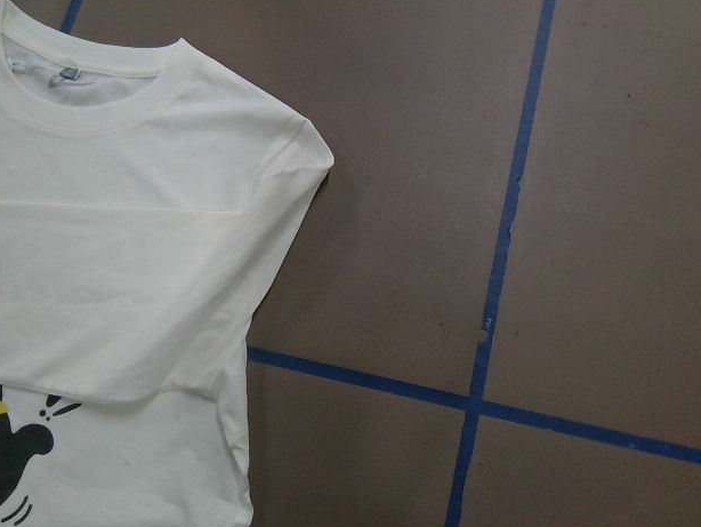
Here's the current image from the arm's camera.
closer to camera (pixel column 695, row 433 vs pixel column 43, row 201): Pixel column 695, row 433
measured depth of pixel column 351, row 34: 443 millimeters
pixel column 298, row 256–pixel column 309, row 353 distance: 74 millimeters
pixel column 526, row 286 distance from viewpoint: 390 millimeters
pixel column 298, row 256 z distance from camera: 406 millimeters
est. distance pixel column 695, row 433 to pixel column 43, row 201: 515 millimeters
